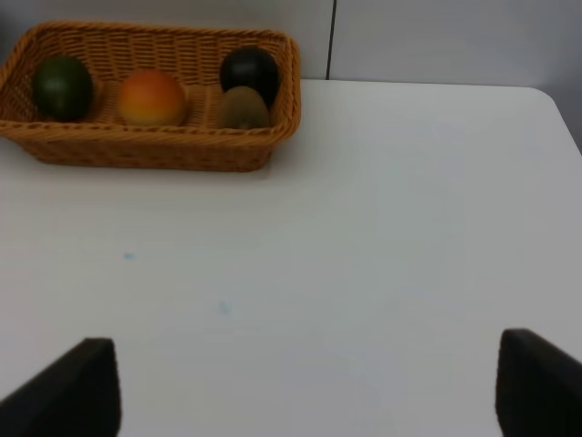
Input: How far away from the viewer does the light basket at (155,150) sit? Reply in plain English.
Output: Depth: 472 mm.
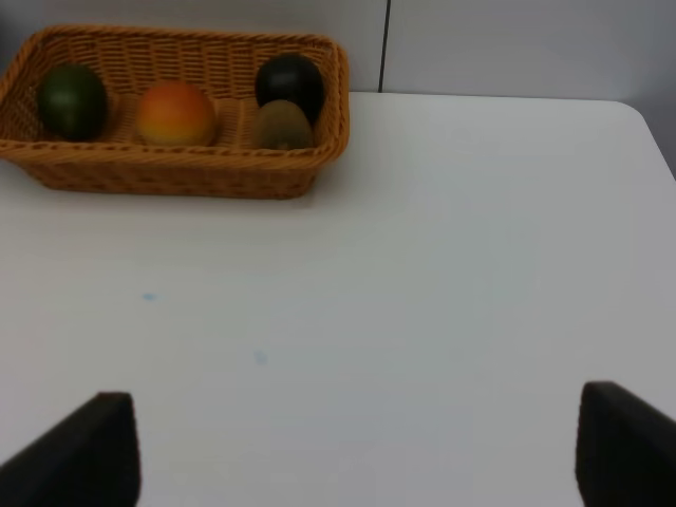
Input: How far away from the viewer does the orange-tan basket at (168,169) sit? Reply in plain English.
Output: Depth: 462 mm.
